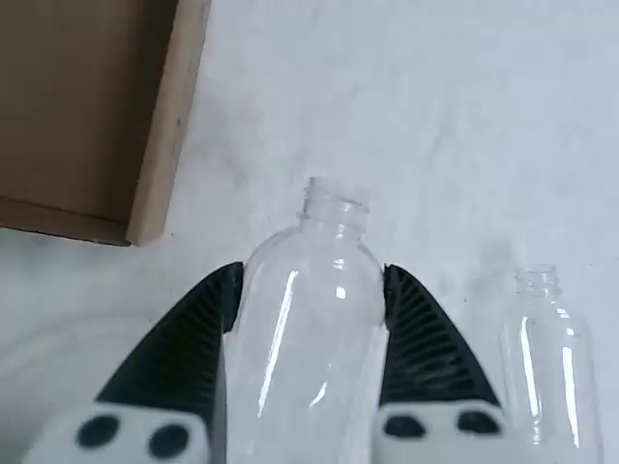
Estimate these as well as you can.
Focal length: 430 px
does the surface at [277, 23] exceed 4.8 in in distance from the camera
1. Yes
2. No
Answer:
1. Yes
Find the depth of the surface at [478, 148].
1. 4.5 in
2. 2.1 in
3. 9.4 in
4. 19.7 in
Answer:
3. 9.4 in
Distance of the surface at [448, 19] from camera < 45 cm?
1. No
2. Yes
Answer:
2. Yes
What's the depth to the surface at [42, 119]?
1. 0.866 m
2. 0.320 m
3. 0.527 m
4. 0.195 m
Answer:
4. 0.195 m
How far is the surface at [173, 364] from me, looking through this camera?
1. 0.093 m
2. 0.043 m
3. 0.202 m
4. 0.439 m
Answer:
1. 0.093 m
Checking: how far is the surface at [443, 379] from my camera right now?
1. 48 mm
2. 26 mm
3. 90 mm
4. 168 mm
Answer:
3. 90 mm
